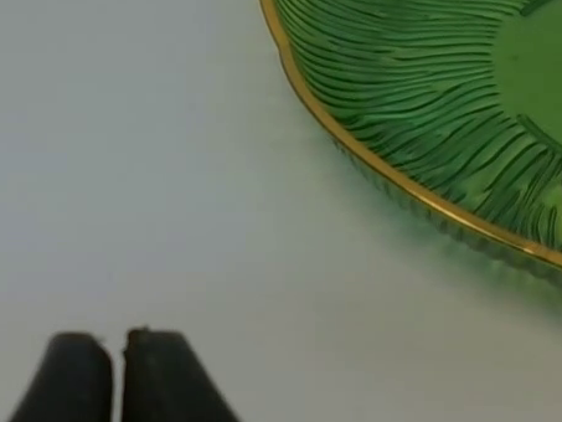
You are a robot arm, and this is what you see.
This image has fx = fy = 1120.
Input: Is it point <196, 117> or point <47, 312> that's closer to the camera? Reply in plain English.
Output: Point <47, 312> is closest.
Input: Tell me the distance from the camera to point <158, 13>. Give it in inches. Reply in plain English.
Output: Close to 15.4 inches.
Input: Compare the depth of point <118, 37> and point <448, 318>. Which is farther? Reply in plain English.
Output: The more distant is point <118, 37>.
Input: What's the distance to point <481, 186> from the camera position? Give it in inches. Reply in plain English.
Output: I'd estimate 12.9 inches.
Input: For this image, determine the depth of point <225, 222>. Give it in inches. Reply in plain English.
Output: I'd say 12.6 inches.
